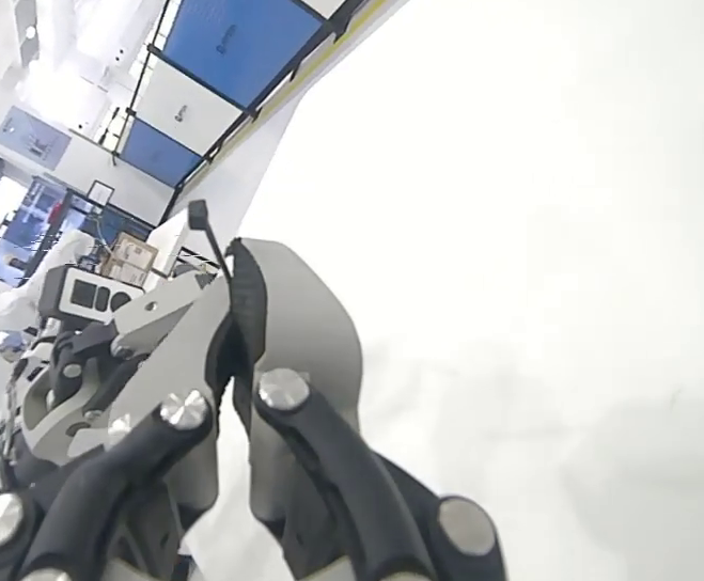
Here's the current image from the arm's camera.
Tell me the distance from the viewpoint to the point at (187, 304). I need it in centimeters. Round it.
22
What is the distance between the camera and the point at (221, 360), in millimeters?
106
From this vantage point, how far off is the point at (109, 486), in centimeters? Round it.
7
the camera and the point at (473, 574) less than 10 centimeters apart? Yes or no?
Yes
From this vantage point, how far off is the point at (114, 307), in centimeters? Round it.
30
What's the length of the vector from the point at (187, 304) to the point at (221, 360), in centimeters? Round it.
12
